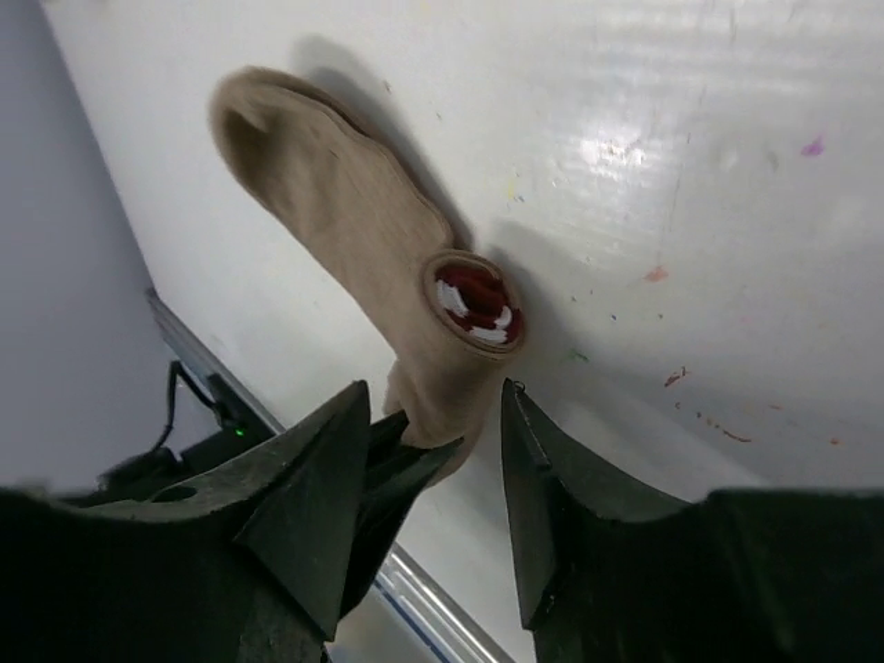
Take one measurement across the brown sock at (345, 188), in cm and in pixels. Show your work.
Real size ~ 13.9 cm
Opposite edges: (269, 70), (487, 407)
Apparent size = sqrt((487 - 269)**2 + (407 - 70)**2) = 401 px
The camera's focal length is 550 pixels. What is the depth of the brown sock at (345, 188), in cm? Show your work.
Distance from the camera = focal length * real size / apparent size = 550 * 13.9 / 401 = 19.1 cm
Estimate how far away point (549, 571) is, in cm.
7.7
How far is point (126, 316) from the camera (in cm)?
66.7
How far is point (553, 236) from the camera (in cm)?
14.6
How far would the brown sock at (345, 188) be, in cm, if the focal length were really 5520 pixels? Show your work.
Distance from the camera = focal length * real size / apparent size = 5520 * 13.9 / 401 = 191.3 cm
